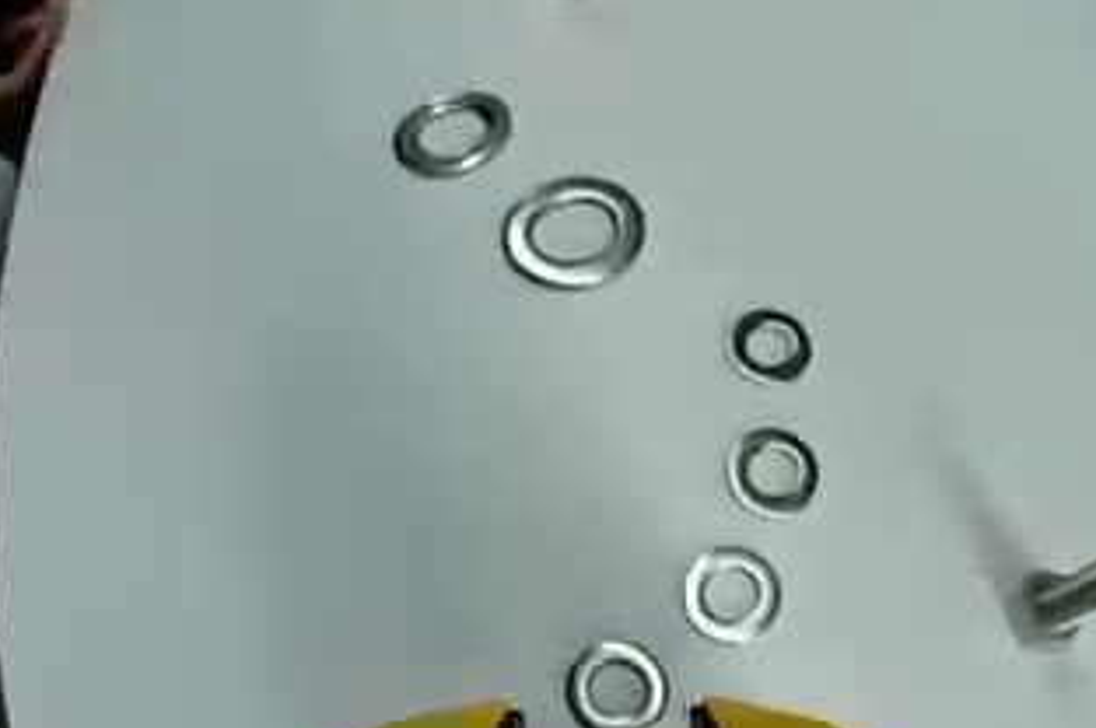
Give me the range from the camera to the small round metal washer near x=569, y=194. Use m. 0.198m
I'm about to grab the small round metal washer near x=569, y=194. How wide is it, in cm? 3.6cm
